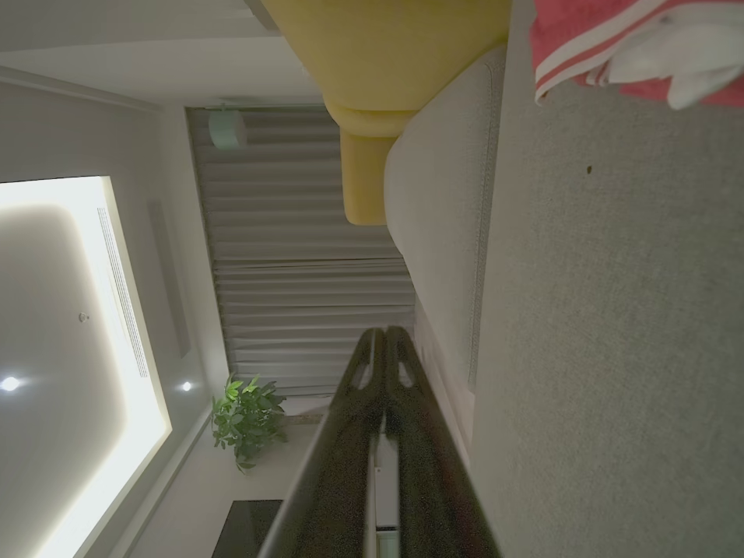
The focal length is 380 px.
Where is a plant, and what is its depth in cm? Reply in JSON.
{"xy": [248, 419], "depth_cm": 337.1}
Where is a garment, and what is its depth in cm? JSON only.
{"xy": [700, 52], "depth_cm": 10.0}
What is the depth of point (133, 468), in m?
3.018
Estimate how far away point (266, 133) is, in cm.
339.1
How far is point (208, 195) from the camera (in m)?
3.573
